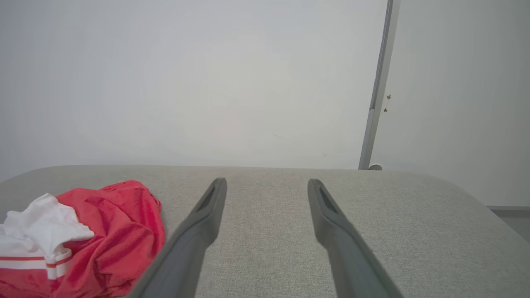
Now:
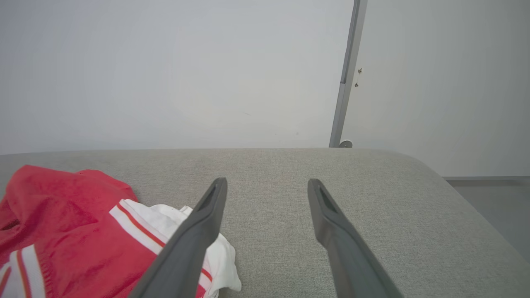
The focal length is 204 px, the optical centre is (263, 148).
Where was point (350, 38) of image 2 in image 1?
[378, 66]
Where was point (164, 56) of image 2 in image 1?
[207, 83]
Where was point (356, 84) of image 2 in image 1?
[385, 109]
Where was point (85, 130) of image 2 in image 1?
[131, 148]
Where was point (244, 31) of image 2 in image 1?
[278, 61]
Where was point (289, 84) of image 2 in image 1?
[319, 109]
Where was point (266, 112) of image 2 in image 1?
[296, 135]
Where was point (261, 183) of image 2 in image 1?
[295, 199]
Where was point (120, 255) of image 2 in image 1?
hidden
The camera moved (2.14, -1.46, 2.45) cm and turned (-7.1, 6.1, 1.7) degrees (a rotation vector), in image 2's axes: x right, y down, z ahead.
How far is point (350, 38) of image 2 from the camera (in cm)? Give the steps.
Same point in image 1: (378, 66)
Lens distortion: small
Corrected for the turn = (378, 66) rotated by (7.1, -6.1, -1.7) degrees = (354, 37)
Parallax in x = 354 - 350 = 4 px, too small to triangulate
Depth ≈ 51.9 cm
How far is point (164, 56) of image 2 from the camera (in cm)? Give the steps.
Same point in image 1: (207, 83)
Lens distortion: small
Corrected for the turn = (207, 83) rotated by (7.1, -6.1, -1.7) degrees = (177, 53)
Parallax in x = 177 - 164 = 13 px
Pixels from centre = 177 - 263 = -86 px
Depth = (focal length · move right - pixels from centre · move ahead) / parallax = (204 · 2.14 - (-86) · 2.45) / 13 = (436.56 - (-210.7)) / 13 = 647.26 / 13 = 49.8 cm
